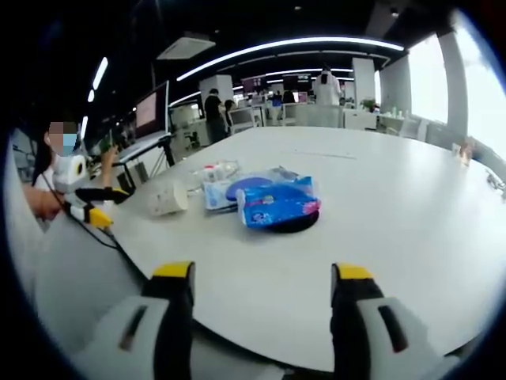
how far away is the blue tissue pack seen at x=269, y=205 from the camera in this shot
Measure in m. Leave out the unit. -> 0.273
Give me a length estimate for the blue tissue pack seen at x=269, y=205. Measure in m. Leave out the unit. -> 0.135
